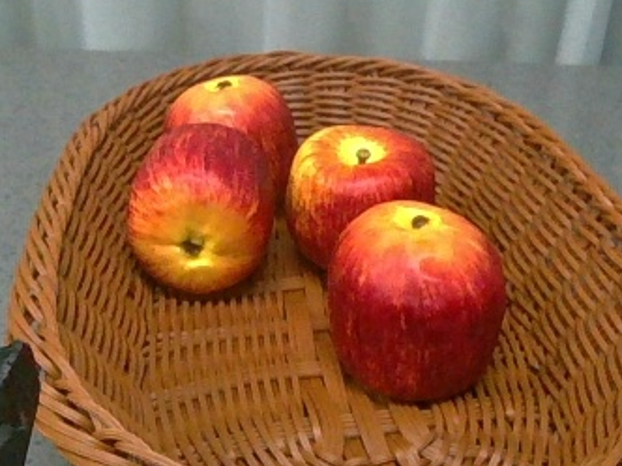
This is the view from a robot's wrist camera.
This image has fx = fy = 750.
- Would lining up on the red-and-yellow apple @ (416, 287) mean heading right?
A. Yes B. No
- A. Yes
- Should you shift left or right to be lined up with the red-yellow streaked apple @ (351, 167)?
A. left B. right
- B. right
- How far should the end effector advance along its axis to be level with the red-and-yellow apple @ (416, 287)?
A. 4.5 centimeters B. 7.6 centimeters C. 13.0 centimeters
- C. 13.0 centimeters
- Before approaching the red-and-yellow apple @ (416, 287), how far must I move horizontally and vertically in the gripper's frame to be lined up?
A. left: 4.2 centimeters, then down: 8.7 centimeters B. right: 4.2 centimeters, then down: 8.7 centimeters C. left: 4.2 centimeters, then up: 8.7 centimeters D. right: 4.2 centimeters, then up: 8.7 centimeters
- B. right: 4.2 centimeters, then down: 8.7 centimeters
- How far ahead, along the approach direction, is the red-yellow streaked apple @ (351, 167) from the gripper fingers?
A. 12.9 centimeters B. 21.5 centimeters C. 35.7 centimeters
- B. 21.5 centimeters
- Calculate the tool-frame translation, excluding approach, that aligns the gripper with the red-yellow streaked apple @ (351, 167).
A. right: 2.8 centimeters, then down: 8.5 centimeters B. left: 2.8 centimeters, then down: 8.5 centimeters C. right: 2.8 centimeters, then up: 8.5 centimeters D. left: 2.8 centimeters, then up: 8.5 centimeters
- A. right: 2.8 centimeters, then down: 8.5 centimeters
